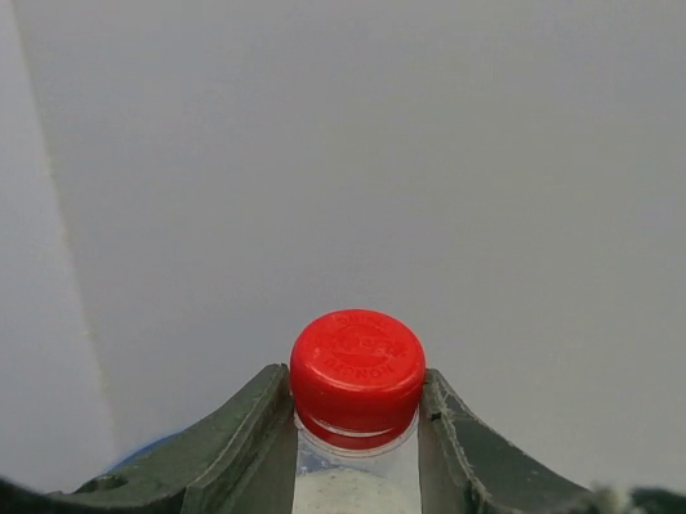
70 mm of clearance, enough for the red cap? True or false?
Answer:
True.
